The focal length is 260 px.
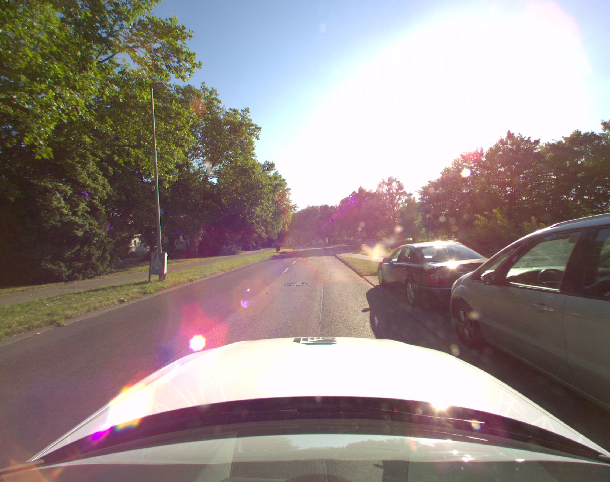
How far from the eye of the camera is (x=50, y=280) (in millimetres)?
12667

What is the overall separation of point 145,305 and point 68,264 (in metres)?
9.33

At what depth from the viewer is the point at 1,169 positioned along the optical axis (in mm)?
14069

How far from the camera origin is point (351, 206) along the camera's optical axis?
54.1 metres

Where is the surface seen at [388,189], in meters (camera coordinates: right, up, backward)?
(21.66, 13.13, -66.84)

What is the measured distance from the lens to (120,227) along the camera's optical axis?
17.5 meters

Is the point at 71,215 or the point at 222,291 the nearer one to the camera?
the point at 222,291

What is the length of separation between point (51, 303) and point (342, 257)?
20.4m

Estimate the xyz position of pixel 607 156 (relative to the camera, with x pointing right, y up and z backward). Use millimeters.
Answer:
(26345, 7275, -21974)

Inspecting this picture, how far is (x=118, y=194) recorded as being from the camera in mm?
18560

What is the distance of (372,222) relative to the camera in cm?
5296

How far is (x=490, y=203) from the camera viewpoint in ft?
82.9

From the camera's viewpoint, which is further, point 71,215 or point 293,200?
point 293,200

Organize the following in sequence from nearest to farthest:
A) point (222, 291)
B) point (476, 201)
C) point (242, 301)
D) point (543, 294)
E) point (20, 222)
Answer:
point (543, 294) → point (242, 301) → point (222, 291) → point (20, 222) → point (476, 201)

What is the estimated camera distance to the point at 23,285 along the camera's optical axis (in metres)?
12.3

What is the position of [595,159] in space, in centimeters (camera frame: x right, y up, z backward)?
(2635, 731, -2290)

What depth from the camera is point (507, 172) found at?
2482 cm

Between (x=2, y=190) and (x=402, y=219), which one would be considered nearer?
(x=2, y=190)

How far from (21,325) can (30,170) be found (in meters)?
12.3

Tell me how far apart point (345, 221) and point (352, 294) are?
53.6m

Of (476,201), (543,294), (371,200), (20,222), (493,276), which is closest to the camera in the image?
(543,294)

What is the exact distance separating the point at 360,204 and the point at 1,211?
48.5 meters

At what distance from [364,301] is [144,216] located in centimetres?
1904
